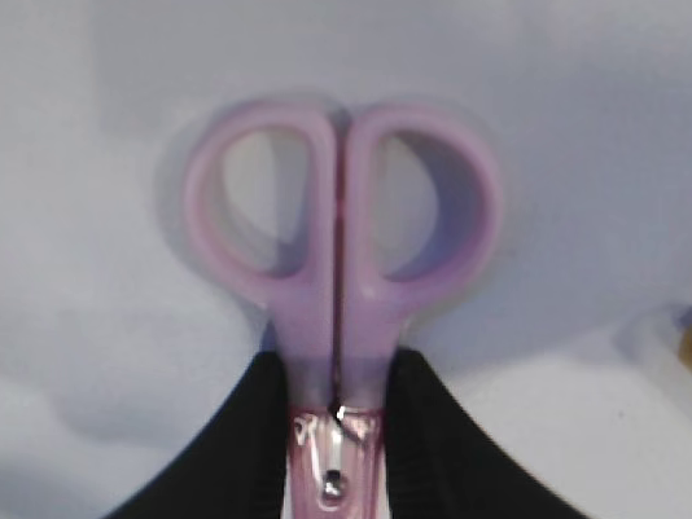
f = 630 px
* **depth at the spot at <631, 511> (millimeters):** 129
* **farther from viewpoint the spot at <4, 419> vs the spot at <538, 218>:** spot at <4, 419>
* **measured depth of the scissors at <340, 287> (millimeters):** 111
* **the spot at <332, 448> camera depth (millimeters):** 117
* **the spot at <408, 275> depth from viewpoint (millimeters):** 113
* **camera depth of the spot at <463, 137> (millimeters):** 101
